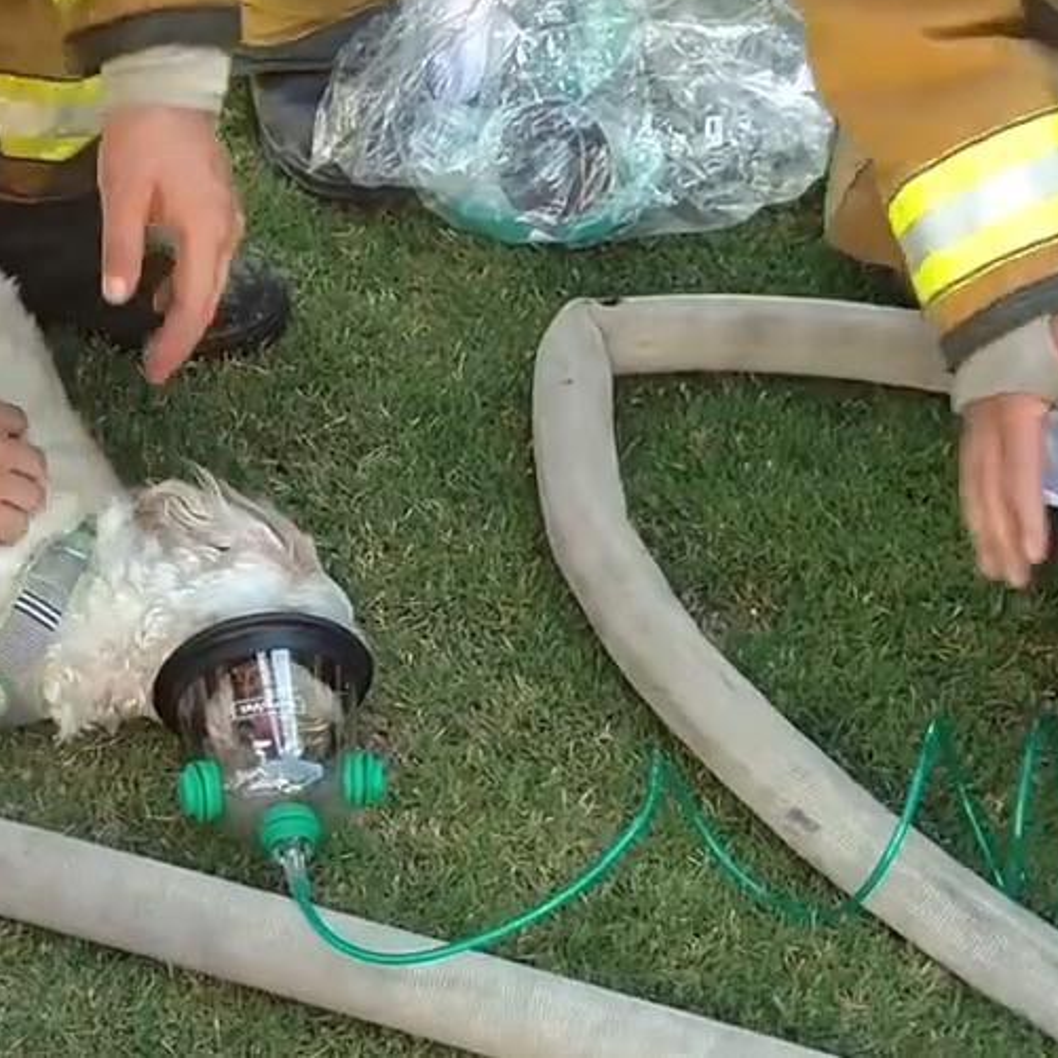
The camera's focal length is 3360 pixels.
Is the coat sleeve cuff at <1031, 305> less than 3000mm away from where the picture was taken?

yes

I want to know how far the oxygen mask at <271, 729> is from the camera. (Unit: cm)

225.8cm

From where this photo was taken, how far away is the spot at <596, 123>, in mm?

2680mm

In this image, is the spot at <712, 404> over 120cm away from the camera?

yes

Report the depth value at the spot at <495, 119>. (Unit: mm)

2692mm

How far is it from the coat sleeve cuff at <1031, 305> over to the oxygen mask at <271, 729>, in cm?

58.2cm

